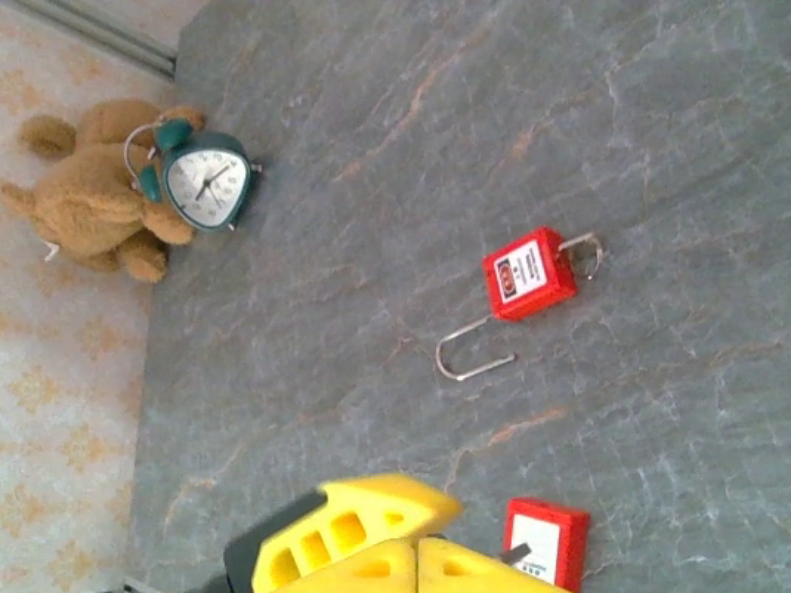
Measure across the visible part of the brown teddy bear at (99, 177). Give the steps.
Actual span: about 20.2 cm
Edges: (87, 267), (111, 101)
Apparent span = sqrt((111 - 87)^2 + (267 - 101)^2) = 168 px
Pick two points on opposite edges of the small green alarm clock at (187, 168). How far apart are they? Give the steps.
Actual span: about 7.5 cm
Edges: (171, 203), (205, 131)
Apparent span = sqrt((205 - 171)^2 + (203 - 131)^2) = 80 px
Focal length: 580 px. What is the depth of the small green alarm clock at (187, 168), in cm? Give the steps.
Distance from the camera = focal length * actual span / apparent span = 580 * 7.5 / 80 = 54.4 cm
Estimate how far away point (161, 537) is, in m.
0.62
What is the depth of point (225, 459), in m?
0.55
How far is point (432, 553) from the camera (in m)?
0.08
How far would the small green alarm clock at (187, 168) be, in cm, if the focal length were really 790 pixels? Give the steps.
Distance from the camera = focal length * actual span / apparent span = 790 * 7.5 / 80 = 74.1 cm
